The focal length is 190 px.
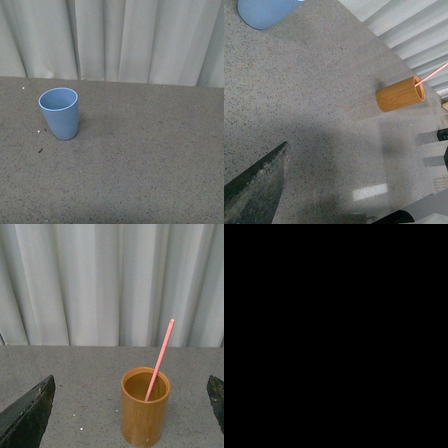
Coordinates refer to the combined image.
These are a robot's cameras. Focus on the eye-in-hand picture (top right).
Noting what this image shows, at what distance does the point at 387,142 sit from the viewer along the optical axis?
561mm

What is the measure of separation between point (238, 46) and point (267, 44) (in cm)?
5.3

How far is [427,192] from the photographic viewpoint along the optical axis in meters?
0.684

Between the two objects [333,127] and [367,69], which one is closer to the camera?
[333,127]

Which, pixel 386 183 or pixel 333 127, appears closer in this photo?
pixel 333 127

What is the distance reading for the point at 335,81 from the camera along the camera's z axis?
454 mm

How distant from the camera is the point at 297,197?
0.293 meters

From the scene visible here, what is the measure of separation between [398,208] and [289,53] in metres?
0.481

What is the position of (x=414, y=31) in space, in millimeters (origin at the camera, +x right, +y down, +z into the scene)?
(314, -320, 724)

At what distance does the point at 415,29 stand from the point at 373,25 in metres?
0.170

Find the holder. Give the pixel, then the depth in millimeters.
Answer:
(400, 93), 524 millimeters

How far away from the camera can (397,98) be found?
53.3 centimetres

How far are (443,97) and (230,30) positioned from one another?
4.890 feet

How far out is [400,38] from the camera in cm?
76.4

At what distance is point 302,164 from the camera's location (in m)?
0.317

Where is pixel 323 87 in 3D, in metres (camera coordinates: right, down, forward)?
(-0.026, -0.053, 0.414)

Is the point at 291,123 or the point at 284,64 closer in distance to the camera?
the point at 291,123

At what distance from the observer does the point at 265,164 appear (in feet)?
0.262
